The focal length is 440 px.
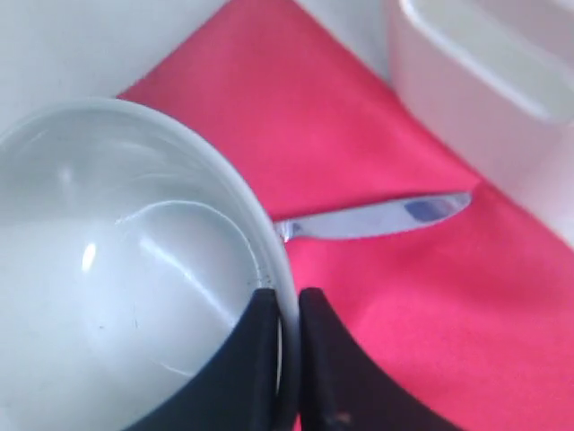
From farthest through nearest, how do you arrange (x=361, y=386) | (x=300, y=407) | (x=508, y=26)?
(x=508, y=26), (x=300, y=407), (x=361, y=386)

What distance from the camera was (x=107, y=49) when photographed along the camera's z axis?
35.3cm

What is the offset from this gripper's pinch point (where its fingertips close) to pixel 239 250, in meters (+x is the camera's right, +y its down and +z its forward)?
(-0.019, -0.014, 0.043)

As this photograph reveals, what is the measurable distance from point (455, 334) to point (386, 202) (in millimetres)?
76

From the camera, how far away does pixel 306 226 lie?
0.839 feet

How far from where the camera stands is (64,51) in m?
0.36

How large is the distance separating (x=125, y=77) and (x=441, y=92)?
0.789 ft

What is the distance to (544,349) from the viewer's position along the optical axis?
0.21 meters

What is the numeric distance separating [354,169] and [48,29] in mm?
294

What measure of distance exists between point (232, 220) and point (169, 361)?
0.06m

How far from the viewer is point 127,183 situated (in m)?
0.17

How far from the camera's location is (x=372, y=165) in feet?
0.84

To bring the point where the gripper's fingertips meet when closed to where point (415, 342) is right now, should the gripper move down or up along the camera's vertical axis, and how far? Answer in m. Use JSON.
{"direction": "down", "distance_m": 0.039}

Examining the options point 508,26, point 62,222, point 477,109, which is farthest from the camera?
point 508,26

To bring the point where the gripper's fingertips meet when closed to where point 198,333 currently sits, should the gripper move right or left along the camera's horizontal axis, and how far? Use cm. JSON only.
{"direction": "left", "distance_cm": 3.3}

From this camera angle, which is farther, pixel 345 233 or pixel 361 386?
pixel 345 233

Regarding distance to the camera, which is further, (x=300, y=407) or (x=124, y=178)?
(x=124, y=178)

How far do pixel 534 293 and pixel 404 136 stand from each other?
4.12 inches

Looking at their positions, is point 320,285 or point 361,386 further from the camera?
point 320,285

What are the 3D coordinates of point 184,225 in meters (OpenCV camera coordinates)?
(-0.039, 0.011, 0.170)

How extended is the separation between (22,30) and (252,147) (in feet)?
0.84

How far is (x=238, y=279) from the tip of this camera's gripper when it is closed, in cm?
4.5

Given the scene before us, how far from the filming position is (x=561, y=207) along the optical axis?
0.21 metres

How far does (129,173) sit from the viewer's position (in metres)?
0.17

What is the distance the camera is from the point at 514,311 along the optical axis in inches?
8.57

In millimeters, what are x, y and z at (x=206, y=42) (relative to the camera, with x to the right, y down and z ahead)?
(-53, -104, 298)

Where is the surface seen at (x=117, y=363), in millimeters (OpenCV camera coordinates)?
(-60, 59, 160)
